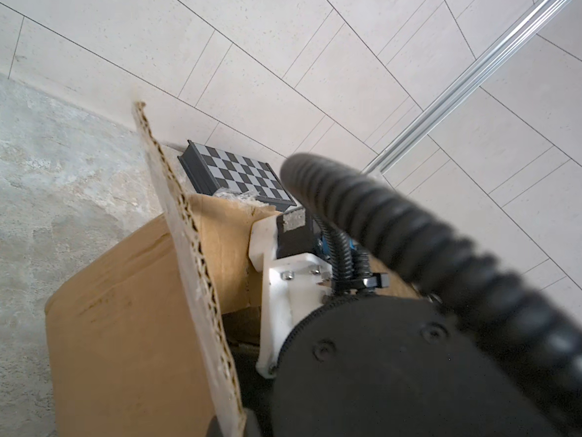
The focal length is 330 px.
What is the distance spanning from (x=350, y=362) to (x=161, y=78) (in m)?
0.57

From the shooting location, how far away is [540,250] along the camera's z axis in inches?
28.88

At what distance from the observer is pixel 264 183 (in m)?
0.70

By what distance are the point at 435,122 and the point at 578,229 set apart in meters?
0.35

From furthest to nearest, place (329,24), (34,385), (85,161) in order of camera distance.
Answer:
1. (329,24)
2. (85,161)
3. (34,385)

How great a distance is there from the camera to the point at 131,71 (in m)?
0.51

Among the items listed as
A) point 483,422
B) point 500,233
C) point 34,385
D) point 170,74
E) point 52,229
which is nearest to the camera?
point 483,422

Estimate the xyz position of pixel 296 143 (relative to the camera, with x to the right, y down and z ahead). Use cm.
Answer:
(0.5, -15.8, 78.6)

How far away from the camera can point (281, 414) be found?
0.08m

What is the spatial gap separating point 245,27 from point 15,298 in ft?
1.62

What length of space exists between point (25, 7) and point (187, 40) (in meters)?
0.22

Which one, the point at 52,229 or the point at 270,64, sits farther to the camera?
the point at 270,64

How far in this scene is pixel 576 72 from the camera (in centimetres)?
75.9

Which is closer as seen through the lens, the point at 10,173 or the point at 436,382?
the point at 436,382

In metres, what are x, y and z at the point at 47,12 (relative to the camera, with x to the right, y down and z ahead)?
(-0.324, -0.257, 0.407)

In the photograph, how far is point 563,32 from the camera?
0.78m

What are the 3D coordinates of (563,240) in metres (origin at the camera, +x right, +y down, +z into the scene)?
(0.497, 0.043, 0.718)

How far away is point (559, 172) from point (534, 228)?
107mm

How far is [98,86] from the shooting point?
0.50 metres

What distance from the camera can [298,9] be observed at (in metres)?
0.57

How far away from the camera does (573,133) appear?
74.3cm

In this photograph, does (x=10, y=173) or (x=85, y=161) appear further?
(x=85, y=161)

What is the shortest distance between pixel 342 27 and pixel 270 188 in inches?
11.68
